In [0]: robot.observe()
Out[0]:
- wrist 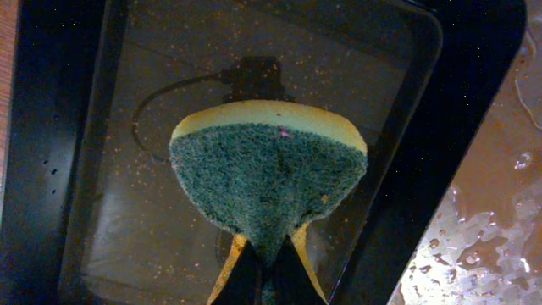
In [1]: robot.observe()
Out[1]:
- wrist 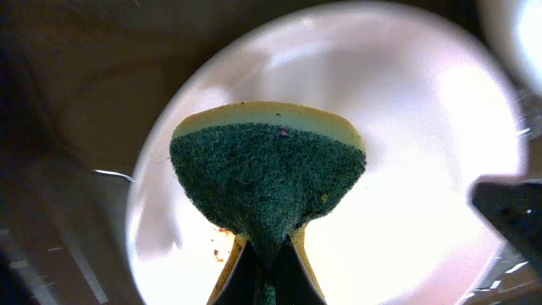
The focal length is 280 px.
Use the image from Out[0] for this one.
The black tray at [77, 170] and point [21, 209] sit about 3.1 cm from each other.
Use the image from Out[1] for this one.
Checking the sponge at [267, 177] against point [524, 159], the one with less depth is the sponge at [267, 177].
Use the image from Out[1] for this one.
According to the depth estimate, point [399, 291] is 17.2 cm from the camera.
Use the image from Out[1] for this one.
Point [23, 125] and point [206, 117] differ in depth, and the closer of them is point [206, 117].
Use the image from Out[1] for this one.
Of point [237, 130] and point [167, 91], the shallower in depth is point [237, 130].
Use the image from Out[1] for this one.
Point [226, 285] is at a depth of 6.2 cm.
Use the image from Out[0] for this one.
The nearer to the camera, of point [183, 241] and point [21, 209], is point [21, 209].
